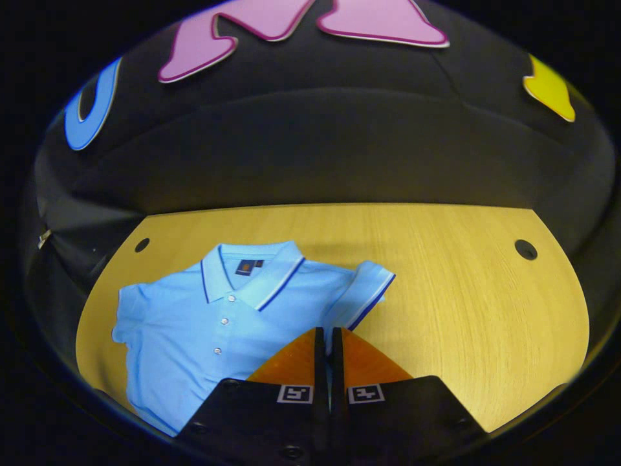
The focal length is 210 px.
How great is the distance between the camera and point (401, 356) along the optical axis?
0.531ft

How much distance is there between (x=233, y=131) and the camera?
10.26 inches

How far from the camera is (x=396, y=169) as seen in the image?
30.1 centimetres

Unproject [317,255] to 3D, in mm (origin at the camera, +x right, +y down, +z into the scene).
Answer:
(10, 38, 302)

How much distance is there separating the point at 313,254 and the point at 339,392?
0.810 feet

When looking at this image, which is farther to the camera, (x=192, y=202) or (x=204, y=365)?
(x=192, y=202)

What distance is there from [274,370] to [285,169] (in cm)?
31.9

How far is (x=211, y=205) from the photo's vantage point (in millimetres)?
443

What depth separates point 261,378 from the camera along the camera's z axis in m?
0.07

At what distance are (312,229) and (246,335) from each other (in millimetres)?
215

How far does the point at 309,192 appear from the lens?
1.241 feet

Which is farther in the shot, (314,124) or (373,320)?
(314,124)

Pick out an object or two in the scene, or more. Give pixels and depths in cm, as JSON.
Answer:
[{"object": "wooden table", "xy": [462, 278], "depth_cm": 21.8}]

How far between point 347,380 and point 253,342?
0.557 feet

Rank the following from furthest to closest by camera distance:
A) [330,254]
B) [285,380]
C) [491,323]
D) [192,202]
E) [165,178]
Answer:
[192,202]
[165,178]
[330,254]
[491,323]
[285,380]

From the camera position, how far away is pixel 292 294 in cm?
25.3

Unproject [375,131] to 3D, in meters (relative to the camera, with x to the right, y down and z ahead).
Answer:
(0.087, -0.160, 0.246)

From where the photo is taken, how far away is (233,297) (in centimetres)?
25.6
